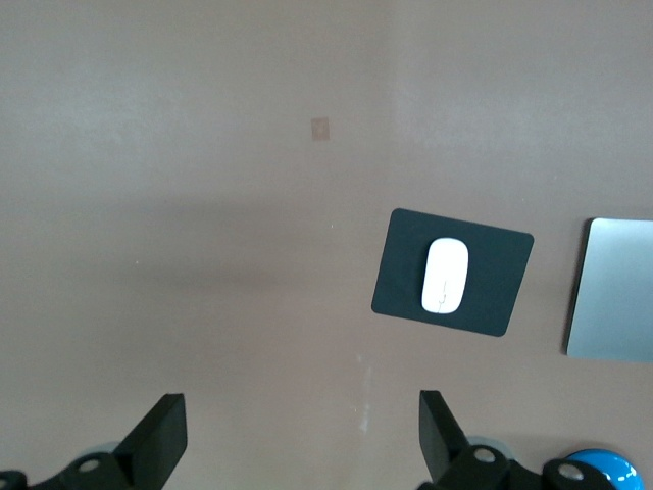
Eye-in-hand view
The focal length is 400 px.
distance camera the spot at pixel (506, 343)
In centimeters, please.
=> 60.0 cm
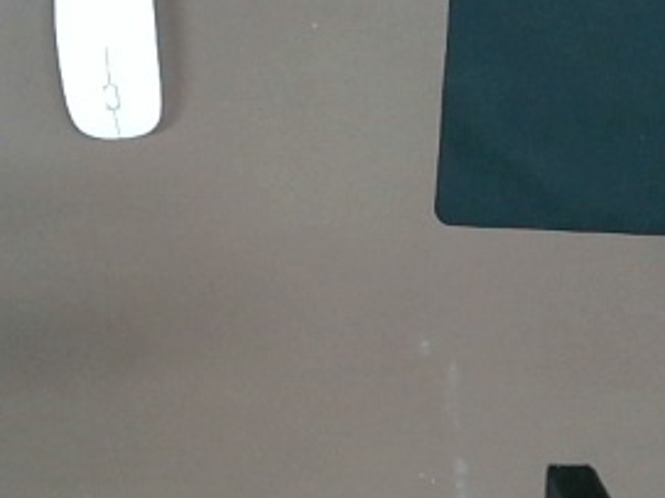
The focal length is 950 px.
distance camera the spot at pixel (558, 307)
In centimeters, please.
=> 61.2 cm
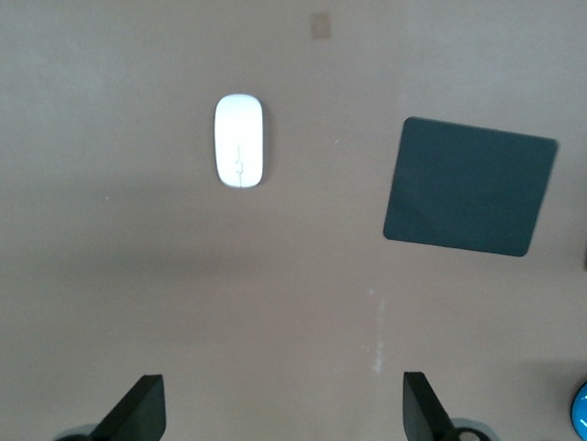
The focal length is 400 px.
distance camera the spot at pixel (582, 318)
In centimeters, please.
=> 56.7 cm
